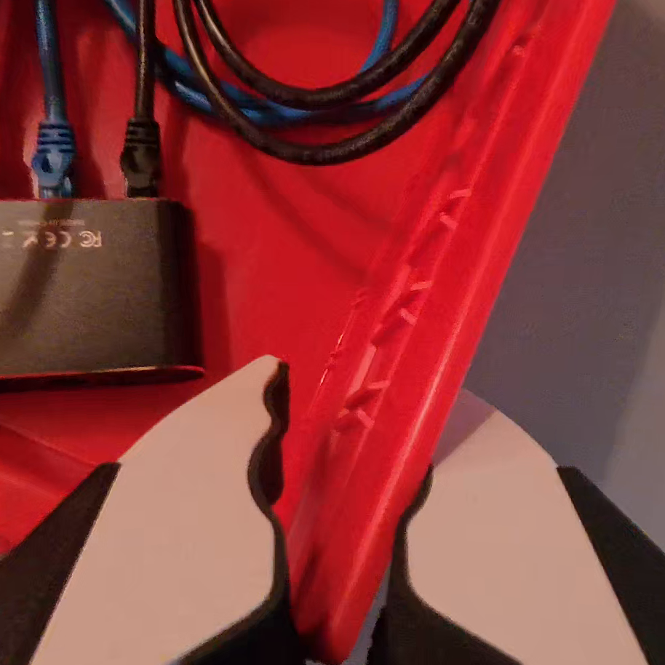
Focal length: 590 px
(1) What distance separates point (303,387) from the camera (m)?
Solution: I'd estimate 0.186 m.
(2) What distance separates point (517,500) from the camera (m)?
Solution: I'd estimate 0.085 m.
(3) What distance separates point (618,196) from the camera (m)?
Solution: I'd estimate 0.230 m.
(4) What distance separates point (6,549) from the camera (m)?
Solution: I'd estimate 0.166 m.
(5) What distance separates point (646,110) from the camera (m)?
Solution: I'd estimate 0.241 m.
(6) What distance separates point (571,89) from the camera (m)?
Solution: I'd estimate 0.112 m.
